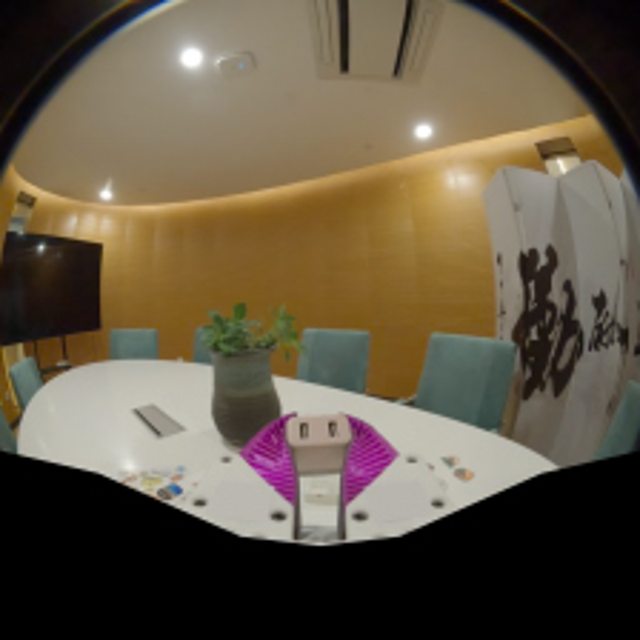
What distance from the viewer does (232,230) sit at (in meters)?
3.082

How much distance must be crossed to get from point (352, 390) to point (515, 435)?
1.032 metres

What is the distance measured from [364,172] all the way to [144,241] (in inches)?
116.51

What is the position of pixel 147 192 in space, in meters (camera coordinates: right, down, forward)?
(-2.089, -1.522, 2.155)

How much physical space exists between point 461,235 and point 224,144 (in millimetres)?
2318

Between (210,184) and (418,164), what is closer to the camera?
(418,164)

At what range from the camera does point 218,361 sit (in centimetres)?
57.6

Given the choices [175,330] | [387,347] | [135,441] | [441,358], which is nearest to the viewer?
[135,441]

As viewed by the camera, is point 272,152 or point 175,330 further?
point 175,330

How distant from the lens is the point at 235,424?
0.567 metres

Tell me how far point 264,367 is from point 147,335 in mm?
1634

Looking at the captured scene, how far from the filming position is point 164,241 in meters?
2.782

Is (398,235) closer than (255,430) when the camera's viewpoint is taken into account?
No

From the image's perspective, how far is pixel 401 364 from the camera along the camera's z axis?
246.7cm

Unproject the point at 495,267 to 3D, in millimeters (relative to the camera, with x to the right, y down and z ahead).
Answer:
(1051, -312, 1203)

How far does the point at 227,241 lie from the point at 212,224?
33.8 cm

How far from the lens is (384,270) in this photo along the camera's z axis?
8.224ft

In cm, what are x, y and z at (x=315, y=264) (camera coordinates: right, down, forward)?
(-5.4, -63.9, 286.9)

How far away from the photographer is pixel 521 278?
0.884 m

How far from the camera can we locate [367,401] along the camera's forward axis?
0.939 m

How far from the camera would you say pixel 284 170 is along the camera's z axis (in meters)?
2.317

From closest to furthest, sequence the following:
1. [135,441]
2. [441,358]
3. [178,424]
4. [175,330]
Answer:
[135,441]
[178,424]
[441,358]
[175,330]

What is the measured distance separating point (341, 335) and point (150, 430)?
1.182 meters
